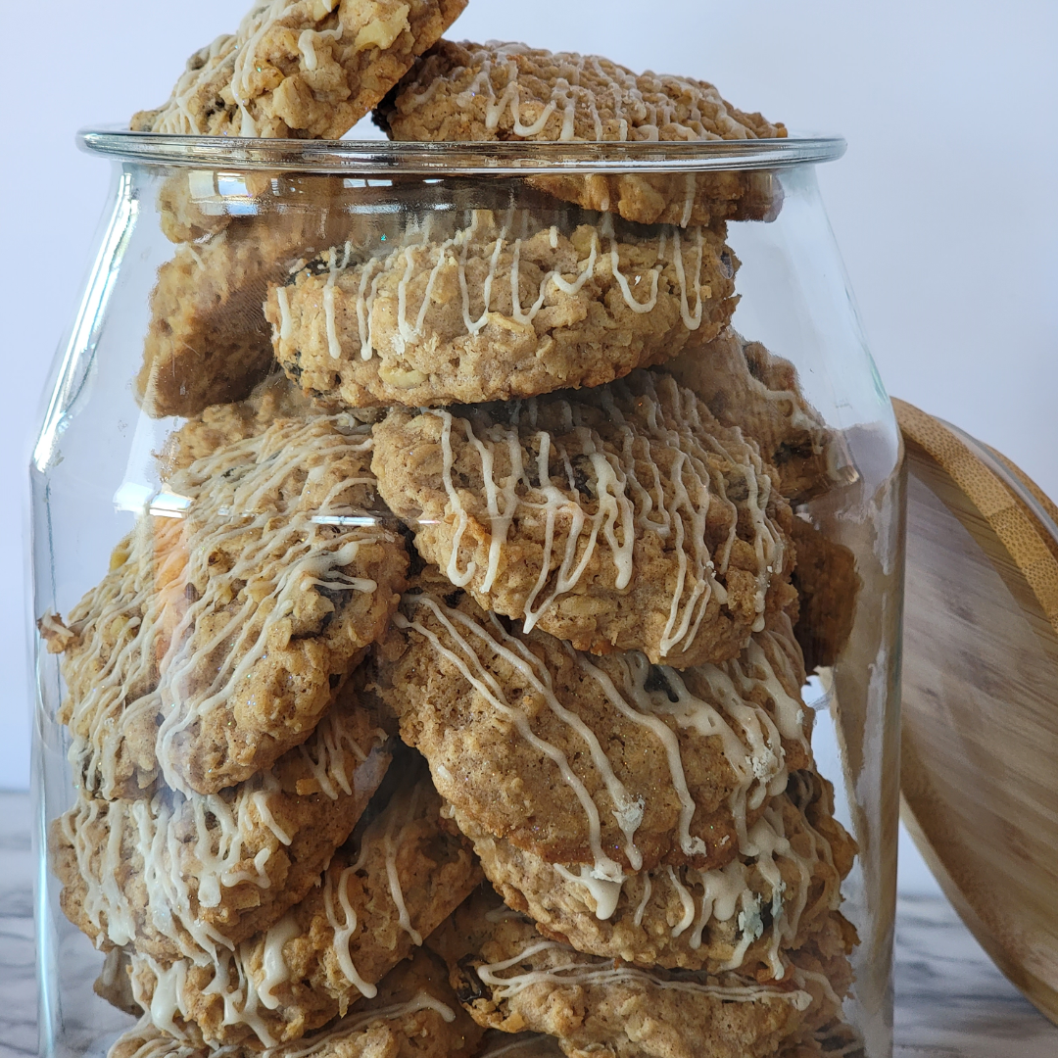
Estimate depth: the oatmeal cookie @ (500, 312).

11.9 inches

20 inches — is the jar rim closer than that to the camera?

Yes

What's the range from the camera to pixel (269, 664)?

12.2 inches

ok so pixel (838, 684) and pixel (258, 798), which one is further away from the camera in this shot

Pixel (838, 684)

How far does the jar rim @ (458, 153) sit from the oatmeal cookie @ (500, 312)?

1.0 inches

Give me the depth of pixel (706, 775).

12.6 inches

